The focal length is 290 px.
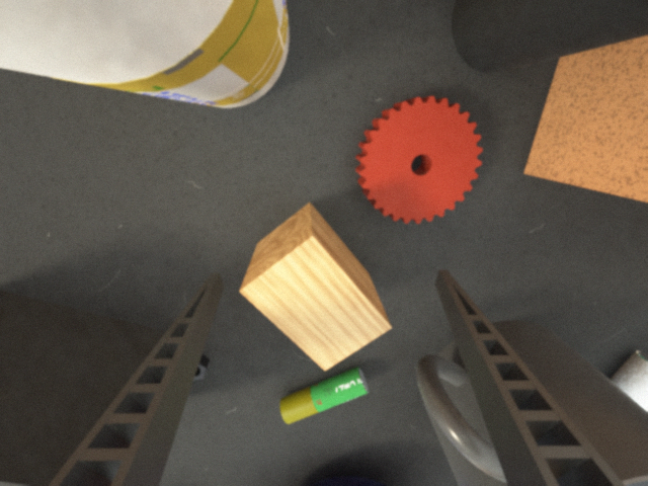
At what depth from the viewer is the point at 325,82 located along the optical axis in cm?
11.5

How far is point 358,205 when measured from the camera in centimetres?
13.5

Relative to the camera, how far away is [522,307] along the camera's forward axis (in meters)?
0.163

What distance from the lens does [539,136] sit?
125mm

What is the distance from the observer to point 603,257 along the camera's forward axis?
0.154m

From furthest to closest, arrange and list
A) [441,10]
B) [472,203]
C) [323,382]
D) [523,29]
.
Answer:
[323,382]
[472,203]
[441,10]
[523,29]

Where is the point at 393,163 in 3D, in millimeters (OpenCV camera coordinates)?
(28, -32, 117)

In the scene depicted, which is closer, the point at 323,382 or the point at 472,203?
the point at 472,203

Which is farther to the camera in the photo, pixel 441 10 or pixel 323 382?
pixel 323 382

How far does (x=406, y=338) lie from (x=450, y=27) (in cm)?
14.7

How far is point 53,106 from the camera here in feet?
0.367

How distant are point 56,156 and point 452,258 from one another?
181 mm

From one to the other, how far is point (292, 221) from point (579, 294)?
0.164 metres

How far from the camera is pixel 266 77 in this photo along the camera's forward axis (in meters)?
0.094

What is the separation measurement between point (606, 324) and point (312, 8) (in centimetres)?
22.6

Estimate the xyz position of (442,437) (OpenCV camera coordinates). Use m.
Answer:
(0.063, 0.103, 0.154)

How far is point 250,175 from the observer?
0.415 feet
